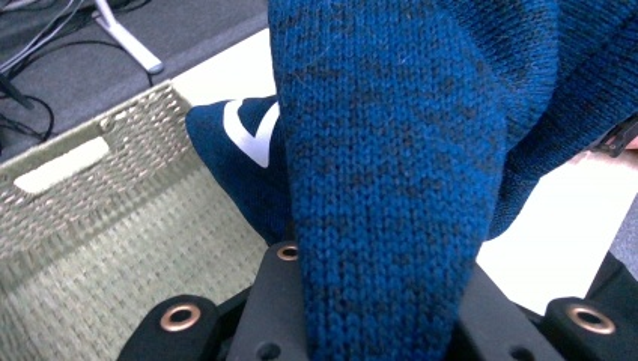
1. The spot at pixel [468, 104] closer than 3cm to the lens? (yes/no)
no
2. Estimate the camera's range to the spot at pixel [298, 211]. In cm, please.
6.4
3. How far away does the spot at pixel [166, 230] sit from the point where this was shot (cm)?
37.8
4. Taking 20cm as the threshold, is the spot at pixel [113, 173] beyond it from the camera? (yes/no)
yes
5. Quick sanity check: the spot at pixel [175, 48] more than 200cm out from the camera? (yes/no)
no
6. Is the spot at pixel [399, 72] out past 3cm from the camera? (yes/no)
yes
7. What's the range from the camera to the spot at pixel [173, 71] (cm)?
145.8
